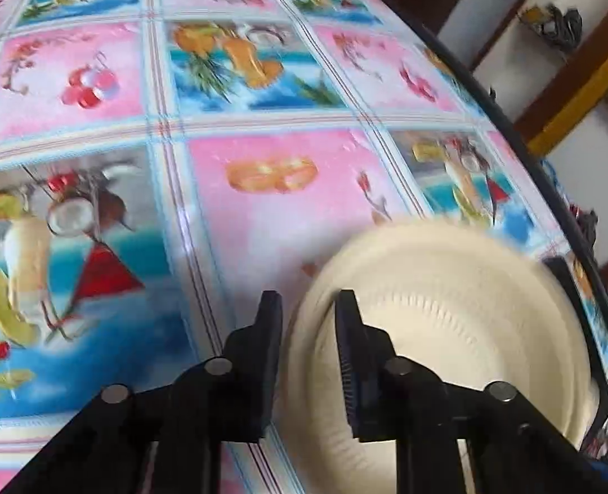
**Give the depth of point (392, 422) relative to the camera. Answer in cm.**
6.9

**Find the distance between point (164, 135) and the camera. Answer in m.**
0.177

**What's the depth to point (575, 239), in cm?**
27.7

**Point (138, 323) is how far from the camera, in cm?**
13.2

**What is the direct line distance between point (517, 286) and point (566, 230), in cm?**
20.9

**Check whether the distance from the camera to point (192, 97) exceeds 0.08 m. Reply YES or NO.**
YES.

